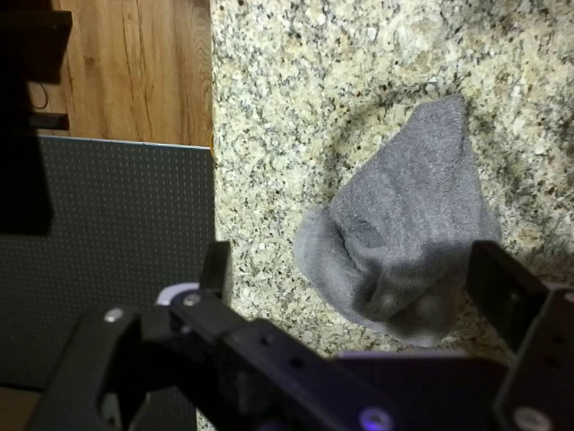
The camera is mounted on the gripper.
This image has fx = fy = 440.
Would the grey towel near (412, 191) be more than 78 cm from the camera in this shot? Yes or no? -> no
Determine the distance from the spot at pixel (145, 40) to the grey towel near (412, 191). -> 123.2 cm
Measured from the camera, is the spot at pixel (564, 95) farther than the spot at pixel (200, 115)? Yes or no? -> no
